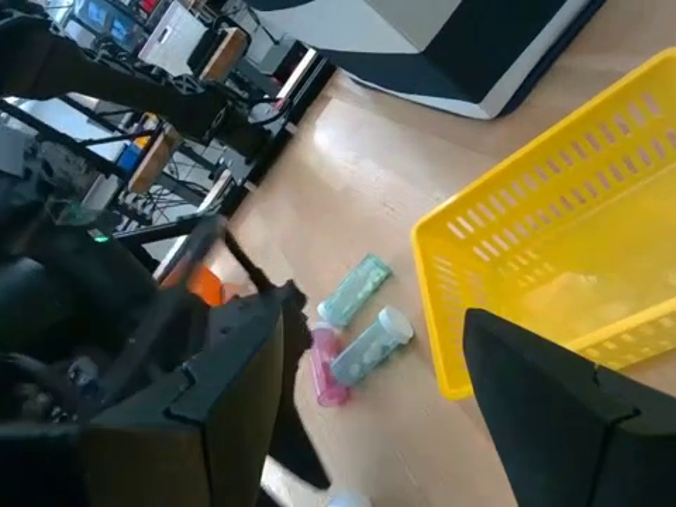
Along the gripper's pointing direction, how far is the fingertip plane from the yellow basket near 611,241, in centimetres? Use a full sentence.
Ignoring sideways offset, the yellow basket near 611,241 is ahead of the fingertips along the approach axis by 12.9 cm.
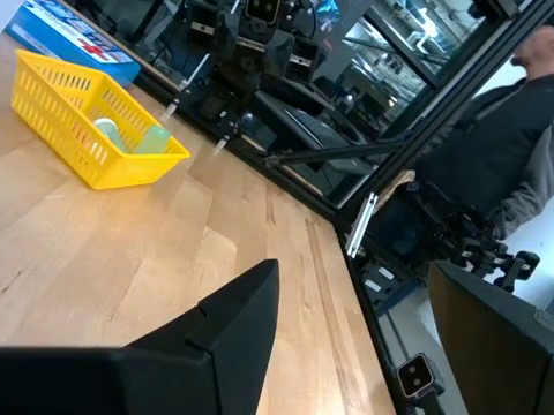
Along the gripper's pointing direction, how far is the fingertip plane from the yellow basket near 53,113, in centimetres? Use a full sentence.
Ignoring sideways offset, the yellow basket near 53,113 is ahead of the fingertips along the approach axis by 29.1 cm.
